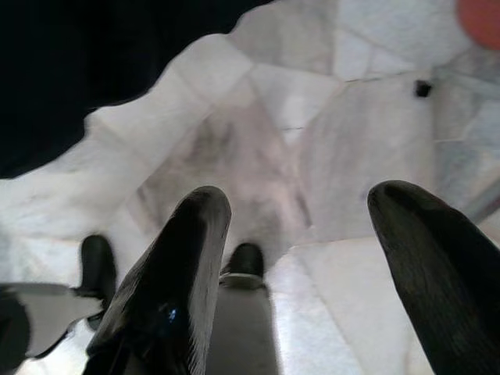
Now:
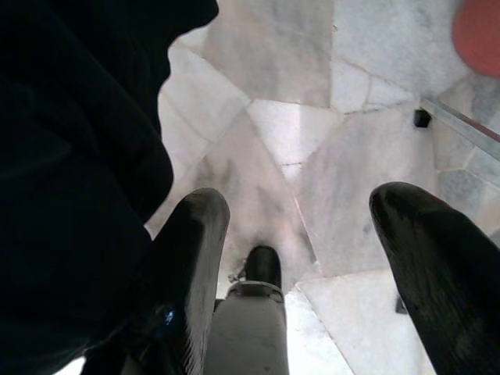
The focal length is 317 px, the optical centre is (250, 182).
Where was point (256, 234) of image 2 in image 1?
[253, 197]
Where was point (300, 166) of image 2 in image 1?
[299, 131]
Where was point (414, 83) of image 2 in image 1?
[416, 54]
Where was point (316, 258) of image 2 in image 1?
[312, 223]
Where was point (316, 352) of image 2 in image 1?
[308, 317]
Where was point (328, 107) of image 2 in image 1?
[330, 74]
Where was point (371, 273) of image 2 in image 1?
[366, 239]
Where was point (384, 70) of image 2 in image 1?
[387, 40]
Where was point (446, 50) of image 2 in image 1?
[449, 22]
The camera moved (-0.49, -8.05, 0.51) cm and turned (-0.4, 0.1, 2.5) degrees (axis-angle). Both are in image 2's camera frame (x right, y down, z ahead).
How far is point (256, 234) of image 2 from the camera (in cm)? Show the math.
Same point in image 1: (253, 197)
Lens distortion: small
Corrected for the turn = (253, 197) rotated by (0.4, -0.1, -2.5) degrees = (253, 195)
Shift in y = 195 - 234 = -39 px
Pixels from centre = 195 - 182 = 13 px
Depth = (focal length * move down - pixels from centre * move ahead) / shift = (317 * (-8.05) - 13 * 0.51) / (-39) = (-2551.85 - 6.63) / (-39) = -2558.48 / (-39) = 65.6 cm
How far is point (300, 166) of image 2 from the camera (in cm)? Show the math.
Same point in image 1: (299, 131)
Lens distortion: small
Corrected for the turn = (299, 131) rotated by (0.4, -0.1, -2.5) degrees = (296, 127)
Shift in y = 127 - 166 = -39 px
Pixels from centre = 127 - 182 = -55 px
Depth = (focal length * move down - pixels from centre * move ahead) / shift = (317 * (-8.05) - (-55) * 0.51) / (-39) = (-2551.85 - (-28.05)) / (-39) = -2523.8 / (-39) = 64.7 cm
